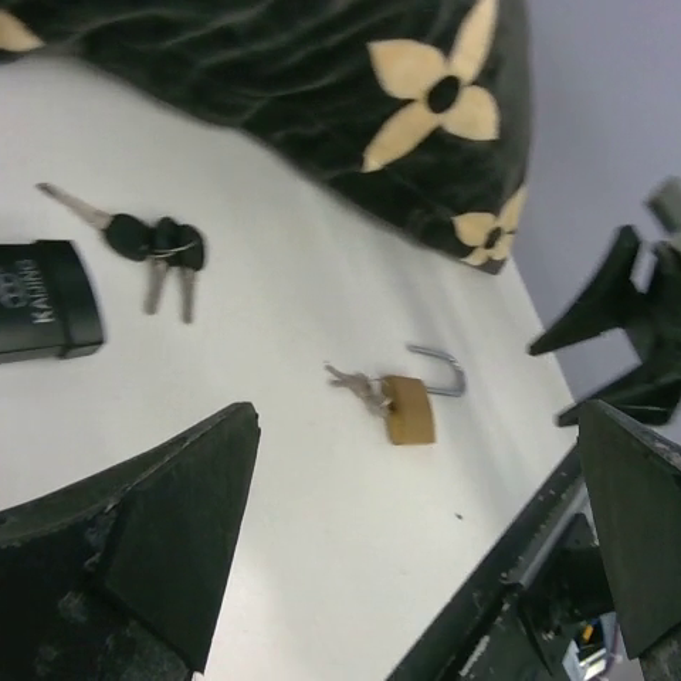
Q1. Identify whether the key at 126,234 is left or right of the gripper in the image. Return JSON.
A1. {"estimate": "left"}

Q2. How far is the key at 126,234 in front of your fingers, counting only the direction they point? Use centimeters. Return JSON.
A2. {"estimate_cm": 16.9}

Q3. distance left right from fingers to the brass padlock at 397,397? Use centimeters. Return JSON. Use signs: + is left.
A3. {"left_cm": 1.7}

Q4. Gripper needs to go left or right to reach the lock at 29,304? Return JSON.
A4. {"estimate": "left"}

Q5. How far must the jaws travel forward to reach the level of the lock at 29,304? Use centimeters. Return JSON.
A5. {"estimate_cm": 8.8}

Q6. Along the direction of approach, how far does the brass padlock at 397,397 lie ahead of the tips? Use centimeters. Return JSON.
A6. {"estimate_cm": 16.8}

